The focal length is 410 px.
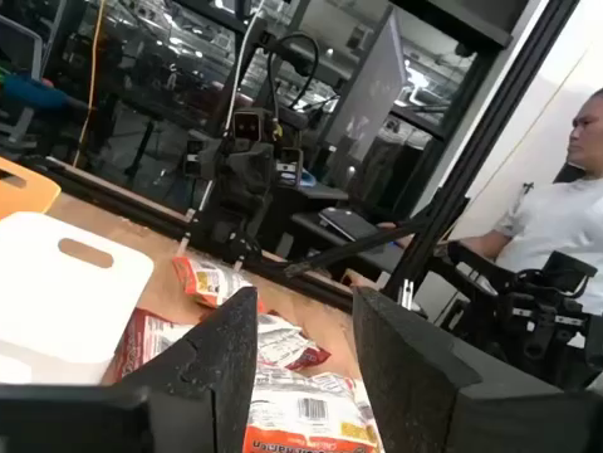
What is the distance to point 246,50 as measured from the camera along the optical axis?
1.178 metres

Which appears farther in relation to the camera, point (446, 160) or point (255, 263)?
point (446, 160)

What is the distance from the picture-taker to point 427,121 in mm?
3568

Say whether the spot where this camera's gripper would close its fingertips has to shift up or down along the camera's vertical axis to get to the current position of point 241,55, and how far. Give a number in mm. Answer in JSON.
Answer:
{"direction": "up", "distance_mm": 509}

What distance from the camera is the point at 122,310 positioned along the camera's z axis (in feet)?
1.040

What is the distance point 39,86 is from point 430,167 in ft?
9.652

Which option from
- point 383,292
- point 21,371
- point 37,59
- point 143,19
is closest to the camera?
point 21,371

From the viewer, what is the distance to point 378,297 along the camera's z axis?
0.325ft

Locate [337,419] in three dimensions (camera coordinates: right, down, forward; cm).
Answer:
(3.7, 20.7, 43.6)

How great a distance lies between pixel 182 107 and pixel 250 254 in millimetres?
2778

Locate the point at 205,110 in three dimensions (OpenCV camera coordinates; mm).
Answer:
(-786, -944, 3253)

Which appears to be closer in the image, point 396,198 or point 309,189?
point 309,189

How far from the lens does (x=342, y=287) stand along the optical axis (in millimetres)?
870

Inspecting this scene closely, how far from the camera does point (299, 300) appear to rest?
2.459 ft

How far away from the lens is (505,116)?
28.06 inches

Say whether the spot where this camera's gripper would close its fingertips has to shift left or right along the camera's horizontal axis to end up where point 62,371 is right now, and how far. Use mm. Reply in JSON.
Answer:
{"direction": "left", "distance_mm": 152}

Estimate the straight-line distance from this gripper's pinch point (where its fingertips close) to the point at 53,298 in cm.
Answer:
25.0

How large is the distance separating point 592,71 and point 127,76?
3.420m

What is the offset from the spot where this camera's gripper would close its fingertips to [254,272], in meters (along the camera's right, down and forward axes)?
(-0.091, 0.066, 0.654)

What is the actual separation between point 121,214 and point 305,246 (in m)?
0.564

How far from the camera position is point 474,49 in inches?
134.54

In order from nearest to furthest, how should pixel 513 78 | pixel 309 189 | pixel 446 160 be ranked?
pixel 513 78, pixel 309 189, pixel 446 160

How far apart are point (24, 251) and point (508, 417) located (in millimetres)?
357

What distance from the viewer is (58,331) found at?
25.7cm

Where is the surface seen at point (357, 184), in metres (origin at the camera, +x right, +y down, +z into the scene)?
(0.479, -0.368, 3.633)

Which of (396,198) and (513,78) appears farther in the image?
(396,198)

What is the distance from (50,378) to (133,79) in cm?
329.0
